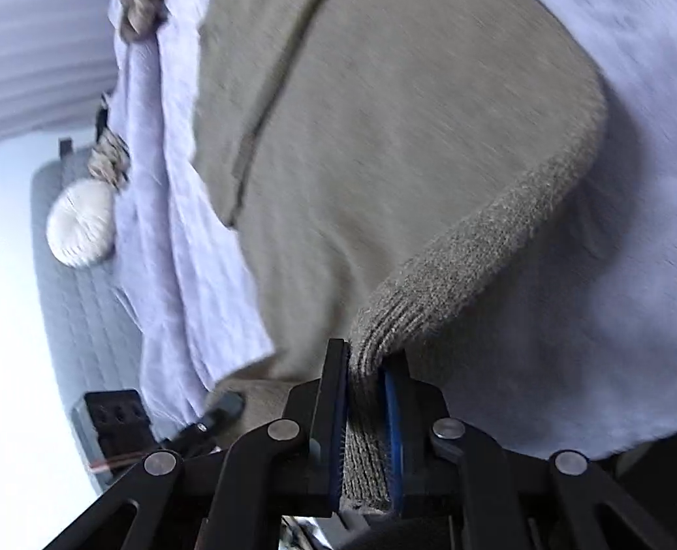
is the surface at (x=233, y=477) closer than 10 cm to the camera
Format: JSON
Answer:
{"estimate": true}
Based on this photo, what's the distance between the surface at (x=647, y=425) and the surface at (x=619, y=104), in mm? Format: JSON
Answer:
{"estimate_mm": 138}
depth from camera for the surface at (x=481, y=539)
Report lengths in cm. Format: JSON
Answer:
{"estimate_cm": 4.8}
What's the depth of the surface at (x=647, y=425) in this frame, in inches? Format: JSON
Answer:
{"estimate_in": 5.2}
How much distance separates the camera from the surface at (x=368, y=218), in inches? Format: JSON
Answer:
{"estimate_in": 9.4}
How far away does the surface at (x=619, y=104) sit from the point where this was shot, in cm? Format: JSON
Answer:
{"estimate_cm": 10.3}
